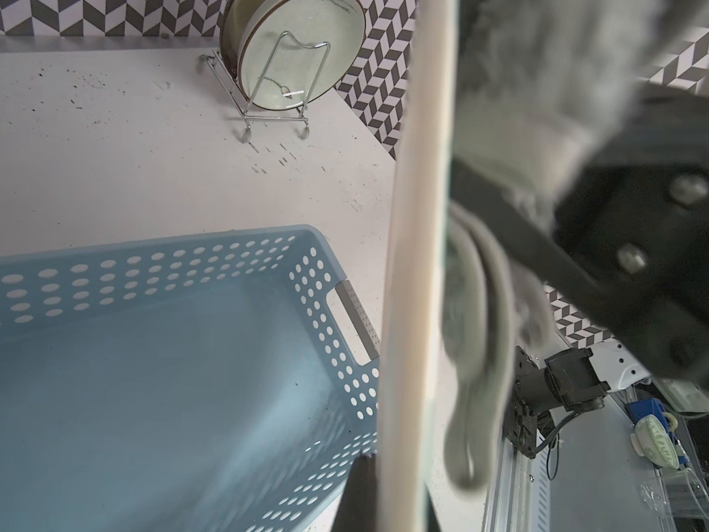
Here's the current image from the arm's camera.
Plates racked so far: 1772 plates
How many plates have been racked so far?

So far, 1772 plates have been racked.

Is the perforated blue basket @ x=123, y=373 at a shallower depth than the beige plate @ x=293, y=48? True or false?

True.

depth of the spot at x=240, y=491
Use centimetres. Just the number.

26.4

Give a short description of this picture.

A close-up view from a robot shows a pale object held in front of a white counter, with a blue perforated basket and a wire rack holding plates.

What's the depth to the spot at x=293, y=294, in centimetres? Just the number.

37.1

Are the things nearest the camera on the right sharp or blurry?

Blurry.

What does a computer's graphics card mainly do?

It mainly processes and draws the images shown on the screen.

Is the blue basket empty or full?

It looks empty.

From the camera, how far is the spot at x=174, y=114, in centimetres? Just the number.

42.1

